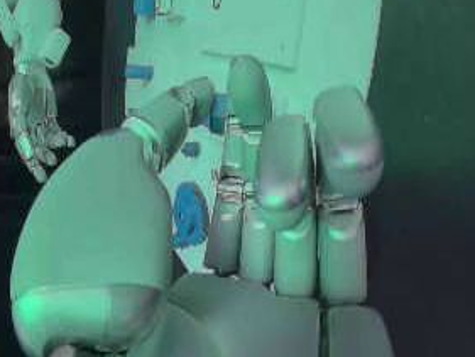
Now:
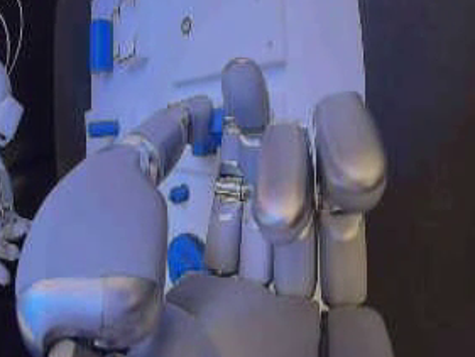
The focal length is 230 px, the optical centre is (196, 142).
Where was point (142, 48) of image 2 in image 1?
[179, 8]
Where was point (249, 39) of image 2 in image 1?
[266, 34]
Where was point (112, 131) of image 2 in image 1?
[147, 75]
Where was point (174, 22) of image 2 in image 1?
out of view
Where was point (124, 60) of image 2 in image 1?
[162, 14]
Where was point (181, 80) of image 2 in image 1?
[206, 50]
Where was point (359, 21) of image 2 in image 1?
[373, 51]
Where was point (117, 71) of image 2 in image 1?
[157, 21]
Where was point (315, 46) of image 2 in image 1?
[324, 61]
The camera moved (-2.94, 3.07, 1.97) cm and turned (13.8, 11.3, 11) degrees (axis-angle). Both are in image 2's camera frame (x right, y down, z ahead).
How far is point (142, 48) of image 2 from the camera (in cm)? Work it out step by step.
Match in image 1: (179, 8)
Lens distortion: too large to triangulate
Depth by eye ~ 23.8 cm
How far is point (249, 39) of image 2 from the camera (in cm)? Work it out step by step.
Match in image 1: (266, 34)
Lens distortion: too large to triangulate
Depth by eye ~ 16.0 cm
